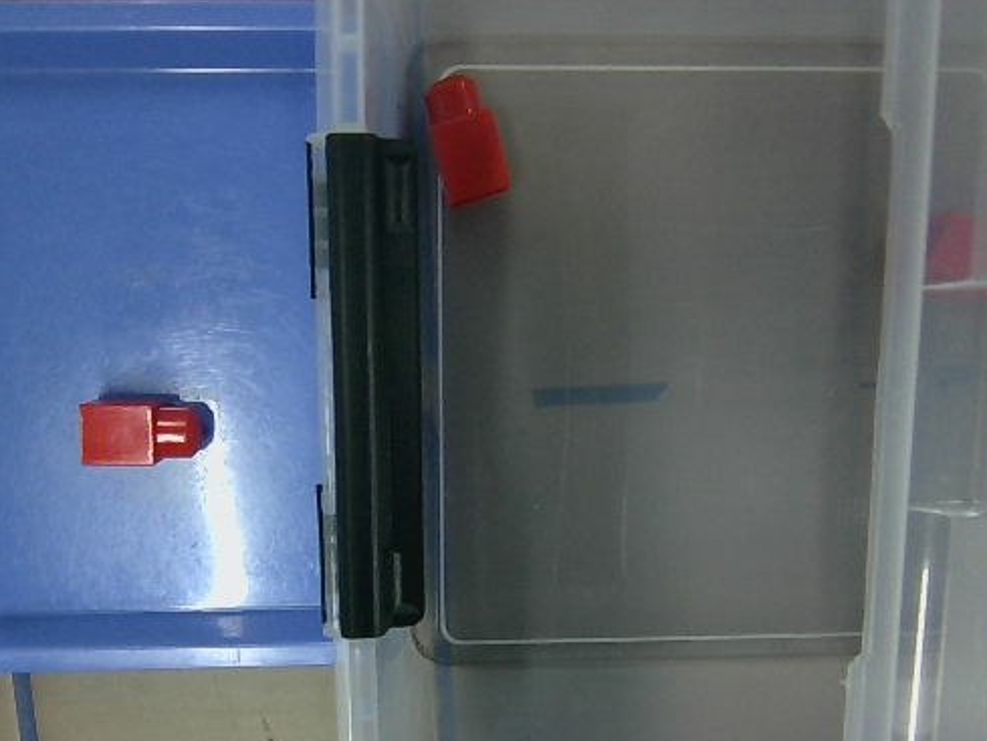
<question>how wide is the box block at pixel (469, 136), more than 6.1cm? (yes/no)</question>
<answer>No.</answer>
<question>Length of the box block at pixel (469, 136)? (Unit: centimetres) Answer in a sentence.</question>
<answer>From one end to the other, the box block at pixel (469, 136) is roughly 6.1cm.</answer>
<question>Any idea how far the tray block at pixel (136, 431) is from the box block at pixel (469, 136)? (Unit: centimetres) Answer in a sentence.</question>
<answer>As the crow flies, the tray block at pixel (136, 431) to the box block at pixel (469, 136) is 22.2cm.</answer>
